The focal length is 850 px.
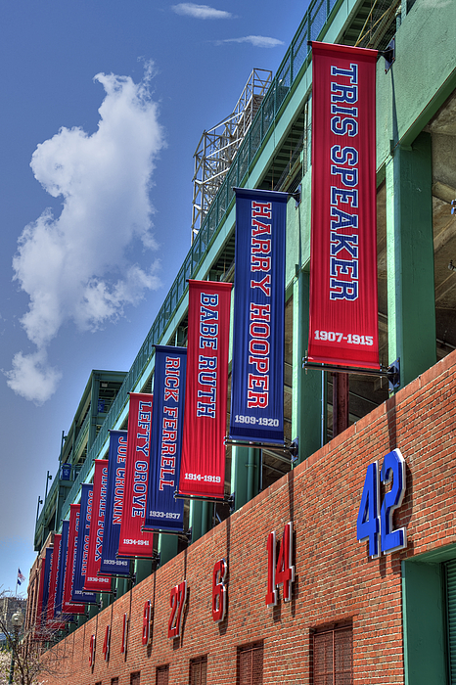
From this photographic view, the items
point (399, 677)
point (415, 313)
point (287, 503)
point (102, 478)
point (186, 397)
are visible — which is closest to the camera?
point (399, 677)

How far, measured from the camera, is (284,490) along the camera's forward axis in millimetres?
14641

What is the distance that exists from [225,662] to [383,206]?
9.41 metres

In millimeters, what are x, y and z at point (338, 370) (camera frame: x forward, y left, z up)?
(11414, -1478, -374)

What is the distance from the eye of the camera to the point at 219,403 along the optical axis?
58.0ft

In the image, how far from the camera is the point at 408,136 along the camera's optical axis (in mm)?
11641

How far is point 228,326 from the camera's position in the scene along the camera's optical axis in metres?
17.9

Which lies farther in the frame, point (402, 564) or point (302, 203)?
point (302, 203)

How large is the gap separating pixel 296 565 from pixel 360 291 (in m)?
4.78

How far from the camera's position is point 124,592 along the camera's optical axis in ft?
103

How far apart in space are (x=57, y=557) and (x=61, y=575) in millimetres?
5445

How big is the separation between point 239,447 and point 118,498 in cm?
924

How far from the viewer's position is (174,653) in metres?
21.3

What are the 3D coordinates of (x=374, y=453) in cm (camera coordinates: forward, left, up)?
(1088, -187, -142)

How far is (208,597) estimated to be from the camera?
18.9 m

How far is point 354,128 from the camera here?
12.1 metres

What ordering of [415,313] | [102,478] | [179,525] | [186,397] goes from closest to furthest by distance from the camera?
[415,313] < [186,397] < [179,525] < [102,478]

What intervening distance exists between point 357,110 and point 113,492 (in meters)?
18.1

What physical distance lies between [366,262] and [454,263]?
4731mm

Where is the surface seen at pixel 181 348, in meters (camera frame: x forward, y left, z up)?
(22.06, 1.21, -0.17)

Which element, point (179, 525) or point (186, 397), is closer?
point (186, 397)

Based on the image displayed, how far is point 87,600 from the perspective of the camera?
32.9m

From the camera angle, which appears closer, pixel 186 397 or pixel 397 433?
pixel 397 433
